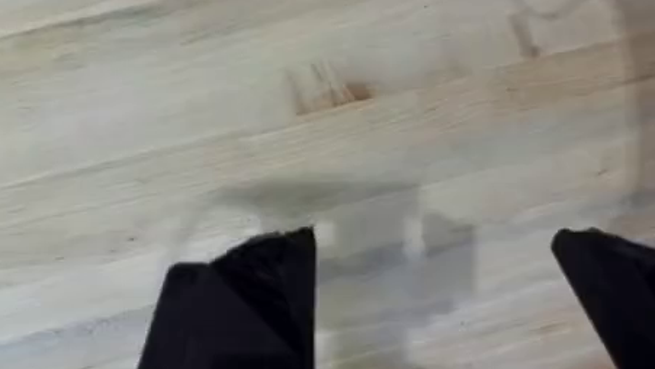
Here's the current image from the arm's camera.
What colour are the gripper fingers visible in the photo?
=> The gripper fingers are black.
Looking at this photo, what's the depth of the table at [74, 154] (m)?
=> 0.490 meters
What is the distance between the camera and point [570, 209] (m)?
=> 0.505 meters
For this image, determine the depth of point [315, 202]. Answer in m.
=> 0.496 meters
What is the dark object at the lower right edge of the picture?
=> A gripper finger
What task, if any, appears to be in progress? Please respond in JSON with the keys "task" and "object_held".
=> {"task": "unclear; the open gripper is positioned over a bare wooden surface", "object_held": null}
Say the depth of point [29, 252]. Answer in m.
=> 0.482 meters
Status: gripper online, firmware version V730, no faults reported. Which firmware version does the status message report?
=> The status message reports firmware version V730.
